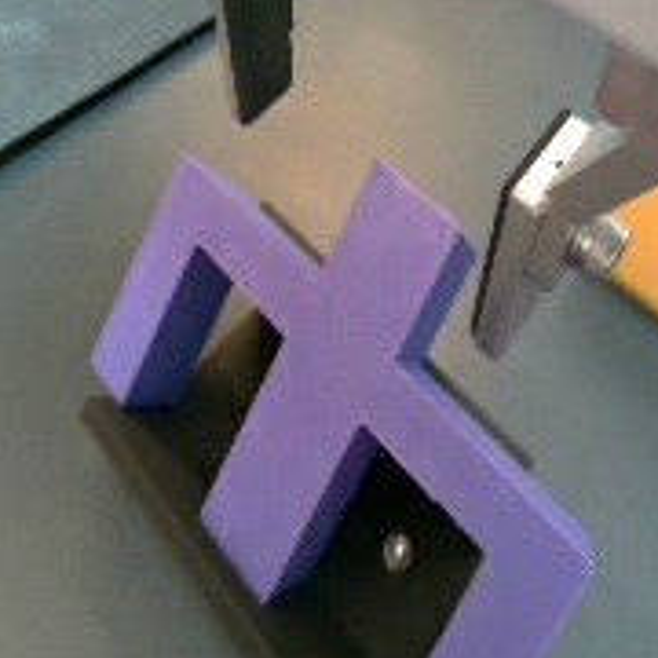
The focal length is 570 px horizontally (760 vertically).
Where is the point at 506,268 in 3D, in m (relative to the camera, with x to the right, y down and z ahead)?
(0.039, -0.010, 0.123)

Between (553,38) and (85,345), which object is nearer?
(85,345)

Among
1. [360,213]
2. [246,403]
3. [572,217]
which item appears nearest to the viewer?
[572,217]

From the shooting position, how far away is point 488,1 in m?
0.380

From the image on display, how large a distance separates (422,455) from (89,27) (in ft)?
0.866

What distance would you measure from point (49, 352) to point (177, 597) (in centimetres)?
10.1

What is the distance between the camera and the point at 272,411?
0.173 metres

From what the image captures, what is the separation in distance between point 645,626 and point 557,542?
93 millimetres

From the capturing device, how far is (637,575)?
208 mm

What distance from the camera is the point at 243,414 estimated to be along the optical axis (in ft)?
0.740

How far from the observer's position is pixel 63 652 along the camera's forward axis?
19.1 centimetres

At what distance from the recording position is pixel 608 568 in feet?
0.686

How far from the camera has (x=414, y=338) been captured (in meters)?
0.162

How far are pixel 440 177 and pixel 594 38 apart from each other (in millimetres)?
156

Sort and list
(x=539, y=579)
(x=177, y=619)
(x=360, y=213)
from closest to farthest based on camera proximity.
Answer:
(x=539, y=579), (x=360, y=213), (x=177, y=619)

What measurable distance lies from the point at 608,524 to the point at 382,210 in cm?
13.5

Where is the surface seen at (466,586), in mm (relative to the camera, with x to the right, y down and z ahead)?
(48, 67, 199)

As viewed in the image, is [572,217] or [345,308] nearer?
[572,217]

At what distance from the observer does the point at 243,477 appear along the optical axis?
176mm

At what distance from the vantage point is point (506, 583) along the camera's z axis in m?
0.143

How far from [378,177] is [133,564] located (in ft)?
0.439

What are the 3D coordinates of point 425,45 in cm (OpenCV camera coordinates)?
(6.1, -13.4, 35.4)

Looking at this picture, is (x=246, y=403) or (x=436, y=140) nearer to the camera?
(x=246, y=403)
